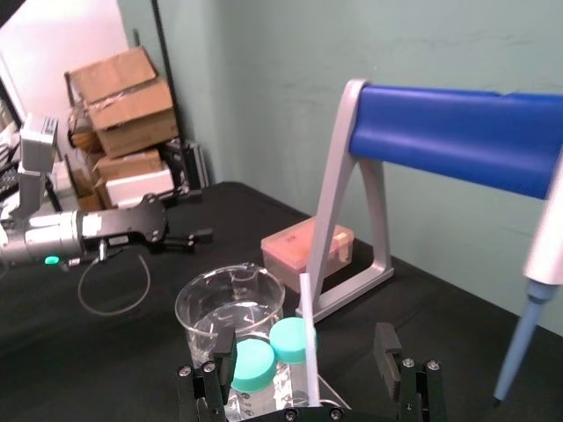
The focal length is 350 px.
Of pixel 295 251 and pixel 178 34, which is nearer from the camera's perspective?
pixel 295 251

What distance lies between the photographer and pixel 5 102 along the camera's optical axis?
1001 millimetres

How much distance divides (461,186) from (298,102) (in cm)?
54.2

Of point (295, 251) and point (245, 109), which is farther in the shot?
point (245, 109)

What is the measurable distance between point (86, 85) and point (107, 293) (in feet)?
4.721

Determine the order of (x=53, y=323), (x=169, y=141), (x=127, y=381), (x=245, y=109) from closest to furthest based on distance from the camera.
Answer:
(x=127, y=381) < (x=53, y=323) < (x=245, y=109) < (x=169, y=141)

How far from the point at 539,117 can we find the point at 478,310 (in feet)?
0.904

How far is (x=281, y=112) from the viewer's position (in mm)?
1126

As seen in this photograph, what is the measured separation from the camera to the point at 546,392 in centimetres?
32.5

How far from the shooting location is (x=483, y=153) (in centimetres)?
26.2

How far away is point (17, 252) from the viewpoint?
373 millimetres

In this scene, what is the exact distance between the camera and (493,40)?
0.570m

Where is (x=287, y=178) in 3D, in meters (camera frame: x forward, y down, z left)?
(1.227, -0.133, -0.008)

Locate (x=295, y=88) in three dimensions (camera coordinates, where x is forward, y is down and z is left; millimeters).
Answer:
(1031, -383, -30)

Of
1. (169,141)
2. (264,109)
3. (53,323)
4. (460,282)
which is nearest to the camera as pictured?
(53,323)

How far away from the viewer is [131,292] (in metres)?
0.509

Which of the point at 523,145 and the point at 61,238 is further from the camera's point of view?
the point at 61,238

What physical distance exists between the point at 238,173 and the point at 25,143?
1239 mm

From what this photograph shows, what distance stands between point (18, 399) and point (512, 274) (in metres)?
0.795

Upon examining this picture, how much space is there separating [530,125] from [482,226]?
20.26 inches

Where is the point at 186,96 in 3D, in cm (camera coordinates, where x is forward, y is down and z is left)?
(173.2, -60.4, 49.2)

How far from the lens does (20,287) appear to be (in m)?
0.541

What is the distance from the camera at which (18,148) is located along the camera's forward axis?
46.04 inches
